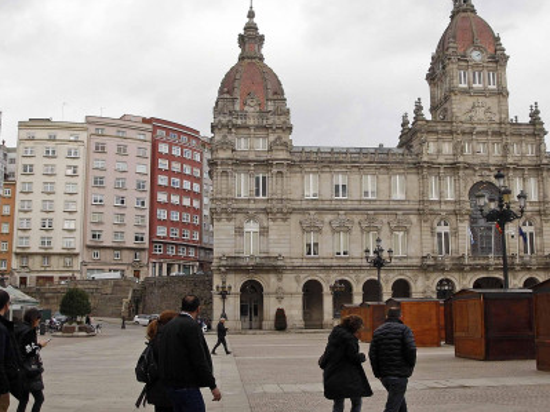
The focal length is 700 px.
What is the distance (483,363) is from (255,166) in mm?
37049

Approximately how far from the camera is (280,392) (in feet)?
50.3

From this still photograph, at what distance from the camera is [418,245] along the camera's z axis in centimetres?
5690

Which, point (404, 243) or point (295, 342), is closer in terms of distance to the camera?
point (295, 342)

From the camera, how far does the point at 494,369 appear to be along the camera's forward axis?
61.2ft

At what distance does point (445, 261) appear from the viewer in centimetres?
5597

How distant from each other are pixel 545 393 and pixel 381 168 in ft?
146

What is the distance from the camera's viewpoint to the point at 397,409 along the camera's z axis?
8607 mm

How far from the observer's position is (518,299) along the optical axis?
2184 cm

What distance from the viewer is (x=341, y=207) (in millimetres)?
56667

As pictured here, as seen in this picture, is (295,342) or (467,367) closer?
(467,367)

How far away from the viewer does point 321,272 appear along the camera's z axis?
55.8 metres

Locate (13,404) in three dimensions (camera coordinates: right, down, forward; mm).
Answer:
(-5097, 3868, 13942)

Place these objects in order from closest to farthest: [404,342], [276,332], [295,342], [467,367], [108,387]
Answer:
[404,342], [108,387], [467,367], [295,342], [276,332]

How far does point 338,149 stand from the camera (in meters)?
58.7

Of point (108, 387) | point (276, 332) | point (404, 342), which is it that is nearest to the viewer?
point (404, 342)

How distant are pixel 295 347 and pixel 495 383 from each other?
1714 centimetres

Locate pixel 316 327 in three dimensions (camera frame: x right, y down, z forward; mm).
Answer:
(3363, 9771, 56630)

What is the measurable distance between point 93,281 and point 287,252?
95.4ft

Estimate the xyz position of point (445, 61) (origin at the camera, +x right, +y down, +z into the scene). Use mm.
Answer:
(14670, -12407, 59426)

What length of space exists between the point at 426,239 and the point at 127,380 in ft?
139

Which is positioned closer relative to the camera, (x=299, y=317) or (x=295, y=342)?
(x=295, y=342)

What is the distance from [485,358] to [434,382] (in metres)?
6.11
